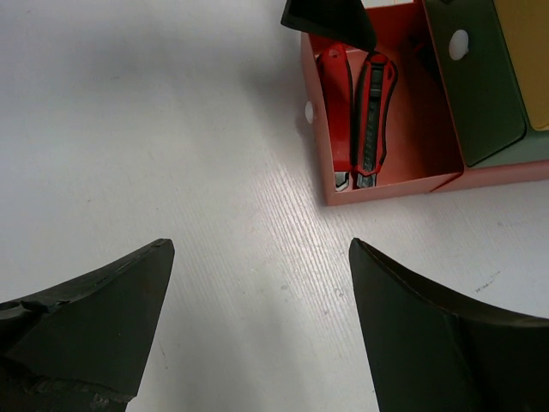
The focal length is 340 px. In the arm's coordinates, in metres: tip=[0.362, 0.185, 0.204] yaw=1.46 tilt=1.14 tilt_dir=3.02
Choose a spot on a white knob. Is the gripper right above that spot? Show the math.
White knob: at (458, 47)
Going straight down, the gripper lands at: (264, 276)
Gap right in the picture ≈ 0.149 m
Gap up in the picture ≈ 0.166 m
Picture right, in the arm's axes = (cos(yaw), sin(yaw)) = (cos(1.46), sin(1.46)) = (0.111, 0.994)
Picture up, in the arm's axes = (-sin(yaw), cos(yaw)) = (-0.994, 0.111)
Move = gap right × picture right + gap up × picture up = 0.149 × (0.111, 0.994) + 0.166 × (-0.994, 0.111) = (-0.148, 0.167) m
Goal = tip + move = (0.362, 0.185) + (-0.148, 0.167) = (0.214, 0.352) m
Length of the move = √((-0.148)² + 0.167²) = 0.223 m
Lined up (within 0.02 m)? 0.223 ≥ 0.02, so no
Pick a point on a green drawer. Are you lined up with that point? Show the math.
Green drawer: at (485, 99)
Going straight down, the gripper lands at: (264, 276)
Gap right in the picture ≈ 0.159 m
Gap up in the picture ≈ 0.119 m
Picture right, in the arm's axes = (cos(yaw), sin(yaw)) = (cos(1.46), sin(1.46)) = (0.111, 0.994)
Picture up, in the arm's axes = (-sin(yaw), cos(yaw)) = (-0.994, 0.111)
Move = gap right × picture right + gap up × picture up = 0.159 × (0.111, 0.994) + 0.119 × (-0.994, 0.111) = (-0.101, 0.171) m
Goal = tip + move = (0.362, 0.185) + (-0.101, 0.171) = (0.261, 0.356) m
Length of the move = √((-0.101)² + 0.171²) = 0.199 m
Lined up (within 0.02 m)? 0.199 ≥ 0.02, so no
